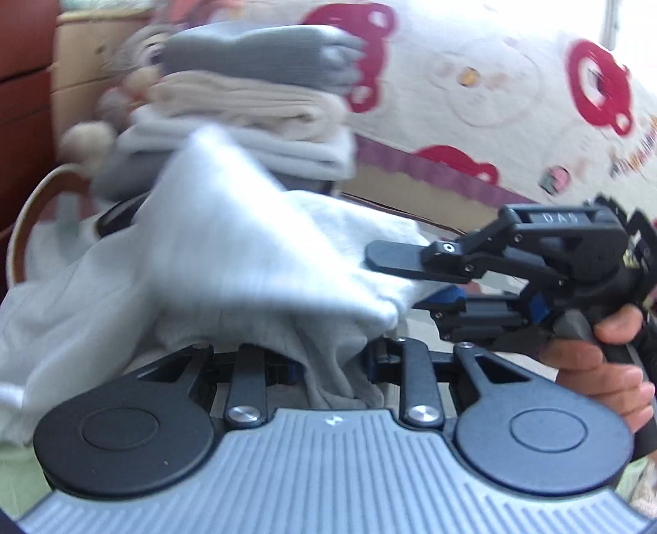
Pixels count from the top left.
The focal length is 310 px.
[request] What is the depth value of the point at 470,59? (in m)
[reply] 0.461 m
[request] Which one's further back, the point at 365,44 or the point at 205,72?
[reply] the point at 365,44
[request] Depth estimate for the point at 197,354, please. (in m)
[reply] 0.089 m
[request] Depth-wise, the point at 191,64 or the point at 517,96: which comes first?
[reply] the point at 191,64
